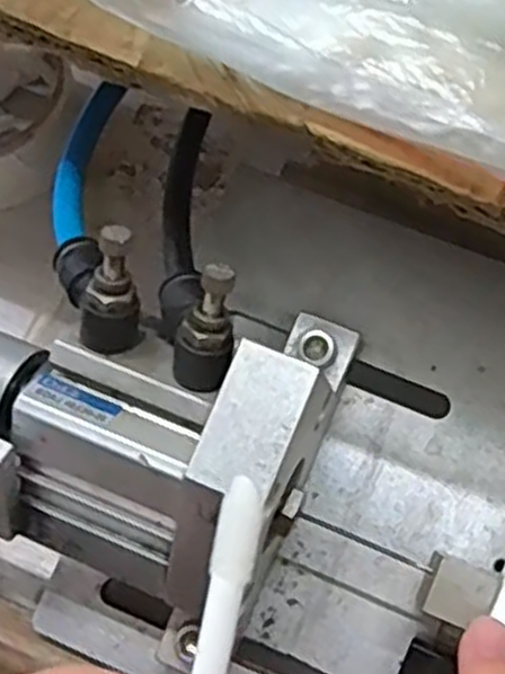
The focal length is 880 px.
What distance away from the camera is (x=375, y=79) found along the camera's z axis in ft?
0.579

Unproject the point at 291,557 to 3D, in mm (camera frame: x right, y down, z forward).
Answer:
(12, 67, 265)

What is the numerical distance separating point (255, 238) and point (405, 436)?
79 mm

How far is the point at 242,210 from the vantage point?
28.7cm

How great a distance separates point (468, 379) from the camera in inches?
10.51

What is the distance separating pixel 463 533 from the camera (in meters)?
0.258

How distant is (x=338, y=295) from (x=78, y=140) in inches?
3.61

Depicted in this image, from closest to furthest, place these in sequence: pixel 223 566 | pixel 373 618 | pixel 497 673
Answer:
pixel 223 566 < pixel 497 673 < pixel 373 618

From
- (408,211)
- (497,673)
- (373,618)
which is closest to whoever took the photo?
(497,673)

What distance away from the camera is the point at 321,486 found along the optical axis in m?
0.268

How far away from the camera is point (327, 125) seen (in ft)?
0.664

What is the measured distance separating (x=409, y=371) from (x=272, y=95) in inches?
4.06

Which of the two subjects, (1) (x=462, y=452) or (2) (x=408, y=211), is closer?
(1) (x=462, y=452)

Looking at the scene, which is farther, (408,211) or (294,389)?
(408,211)

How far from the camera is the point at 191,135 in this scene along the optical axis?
285 millimetres

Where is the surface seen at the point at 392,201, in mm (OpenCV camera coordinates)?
(48, -47, 300)

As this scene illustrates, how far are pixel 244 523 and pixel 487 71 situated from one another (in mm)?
102

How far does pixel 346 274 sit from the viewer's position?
0.914 ft

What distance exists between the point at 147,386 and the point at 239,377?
0.026 m

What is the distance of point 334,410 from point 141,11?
128 millimetres

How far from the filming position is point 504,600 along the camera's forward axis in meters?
0.224

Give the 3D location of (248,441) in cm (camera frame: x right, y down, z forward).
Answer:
(-0.1, 2.4, 20.5)

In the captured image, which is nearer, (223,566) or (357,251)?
(223,566)
